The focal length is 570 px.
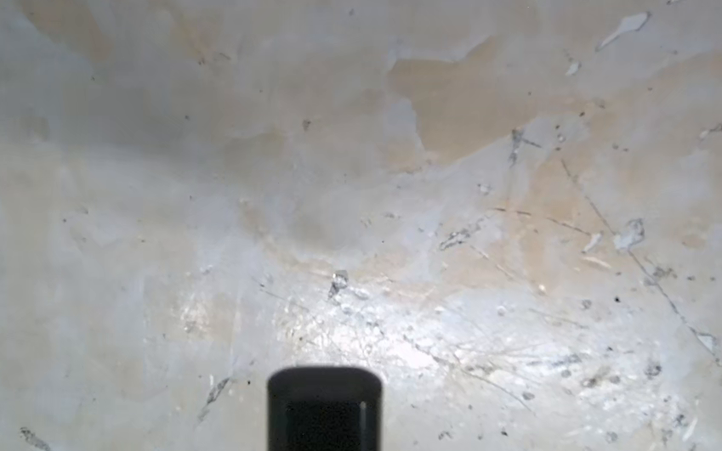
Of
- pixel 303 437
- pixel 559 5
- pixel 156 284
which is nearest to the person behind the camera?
pixel 303 437

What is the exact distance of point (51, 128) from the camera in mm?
163

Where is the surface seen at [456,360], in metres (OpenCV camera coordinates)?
(0.030, 0.040, 0.182)

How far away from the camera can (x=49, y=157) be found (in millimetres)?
165

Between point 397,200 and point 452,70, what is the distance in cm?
3.8

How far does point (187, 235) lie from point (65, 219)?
0.04 meters

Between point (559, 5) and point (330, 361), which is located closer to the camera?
point (559, 5)

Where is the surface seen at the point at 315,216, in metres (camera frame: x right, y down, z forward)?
(-0.014, -0.003, 0.170)

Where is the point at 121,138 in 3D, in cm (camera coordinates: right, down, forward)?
(-7.0, -2.4, 16.4)

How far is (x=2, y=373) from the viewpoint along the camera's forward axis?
0.603ft

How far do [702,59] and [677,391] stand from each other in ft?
0.31

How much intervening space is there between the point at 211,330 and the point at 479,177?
94mm

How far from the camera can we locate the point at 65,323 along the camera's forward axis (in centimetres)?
17.9

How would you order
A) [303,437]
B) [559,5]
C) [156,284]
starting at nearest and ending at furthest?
1. [303,437]
2. [559,5]
3. [156,284]

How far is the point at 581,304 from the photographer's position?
17.7 cm

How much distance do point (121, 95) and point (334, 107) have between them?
6.1 centimetres

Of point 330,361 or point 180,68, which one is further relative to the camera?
point 330,361

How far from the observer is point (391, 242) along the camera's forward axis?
0.17m

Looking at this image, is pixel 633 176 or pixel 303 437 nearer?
pixel 303 437

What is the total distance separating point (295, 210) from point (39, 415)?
11.0 centimetres

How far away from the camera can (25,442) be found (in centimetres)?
19.0

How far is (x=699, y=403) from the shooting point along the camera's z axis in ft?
0.61

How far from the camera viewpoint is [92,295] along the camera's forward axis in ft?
0.58
